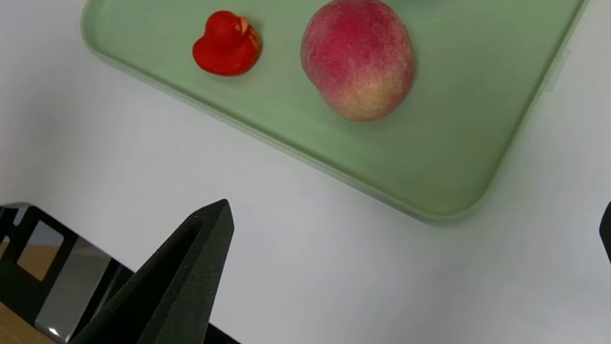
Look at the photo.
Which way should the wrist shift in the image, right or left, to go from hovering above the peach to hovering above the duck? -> left
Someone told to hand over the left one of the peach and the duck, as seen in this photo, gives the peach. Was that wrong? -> yes
